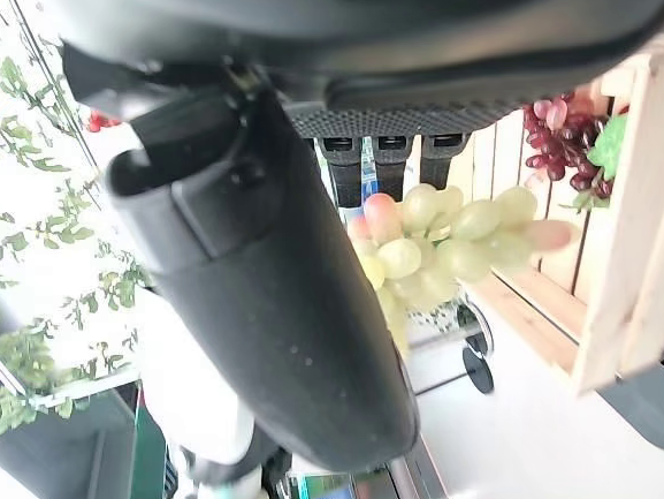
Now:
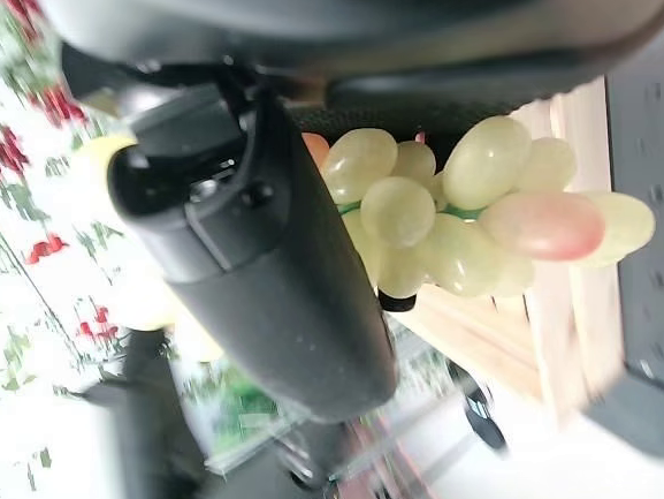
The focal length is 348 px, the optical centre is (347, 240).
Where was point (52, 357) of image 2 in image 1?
[105, 221]
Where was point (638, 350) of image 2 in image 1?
out of view
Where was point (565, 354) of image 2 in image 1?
[611, 336]
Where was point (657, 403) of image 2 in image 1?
out of view
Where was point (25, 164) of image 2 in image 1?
hidden
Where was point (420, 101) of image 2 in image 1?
on the gripper
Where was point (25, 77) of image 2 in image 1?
out of view
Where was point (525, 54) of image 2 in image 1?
on the gripper
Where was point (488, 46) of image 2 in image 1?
on the gripper
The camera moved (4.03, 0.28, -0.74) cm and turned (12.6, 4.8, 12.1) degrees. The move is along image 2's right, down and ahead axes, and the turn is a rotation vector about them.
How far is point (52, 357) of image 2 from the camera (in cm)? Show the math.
In image 1: (105, 221)
Lens distortion: small
Without the rotation = (105, 221) rotated by (-12.6, -4.8, -12.1) degrees = (61, 359)
Shift in x = 61 - 52 = 9 px, too small to triangulate
Estimated depth ≈ 108.6 cm
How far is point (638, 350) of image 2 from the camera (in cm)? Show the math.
In image 1: out of view, so can't triangulate
Estimated depth ≈ 41.2 cm
